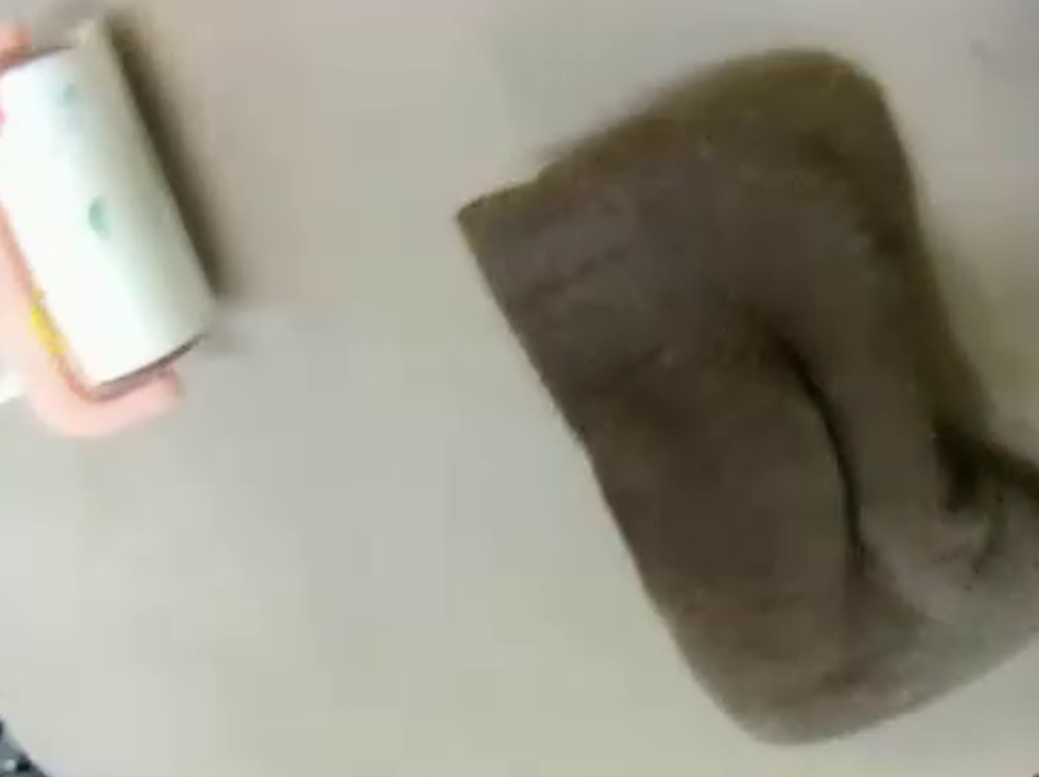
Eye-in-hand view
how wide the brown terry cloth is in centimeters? Roughly 8.6 cm.
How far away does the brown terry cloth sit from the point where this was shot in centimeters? Roughly 21.8 cm.
